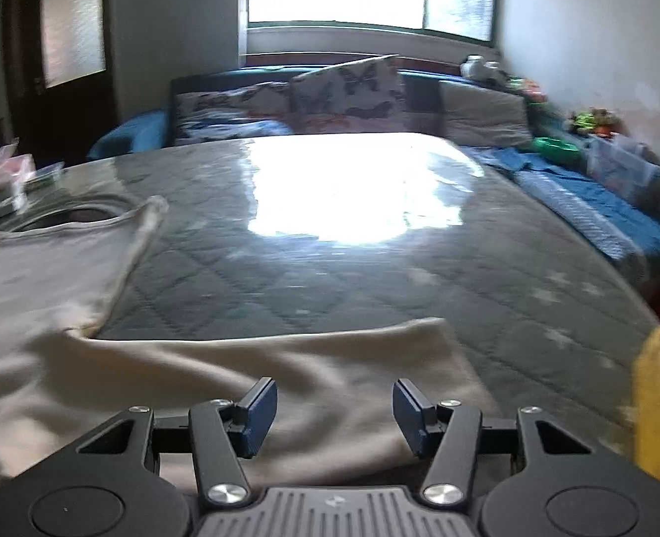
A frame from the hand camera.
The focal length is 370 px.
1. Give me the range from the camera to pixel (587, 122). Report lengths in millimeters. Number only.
1712
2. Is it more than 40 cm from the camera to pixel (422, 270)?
No
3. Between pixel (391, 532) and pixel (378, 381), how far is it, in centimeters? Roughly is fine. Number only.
14
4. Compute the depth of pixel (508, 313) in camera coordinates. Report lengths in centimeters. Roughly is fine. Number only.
24
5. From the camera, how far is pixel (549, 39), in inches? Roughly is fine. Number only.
77
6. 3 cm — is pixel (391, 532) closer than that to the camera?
No
